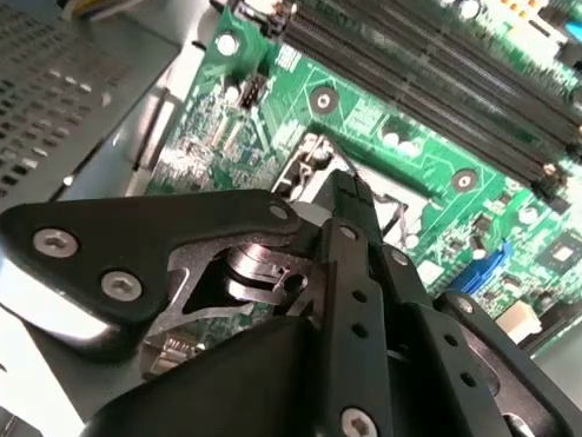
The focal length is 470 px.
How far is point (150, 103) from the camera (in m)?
0.197
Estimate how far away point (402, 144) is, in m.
0.196
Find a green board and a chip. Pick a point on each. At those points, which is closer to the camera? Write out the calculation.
Green board: at (220, 147), depth ≈ 20.3 cm
Chip: at (566, 251), depth ≈ 23.6 cm
Depths: 20.3 < 23.6
Closer: green board
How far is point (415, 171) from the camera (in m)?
0.210
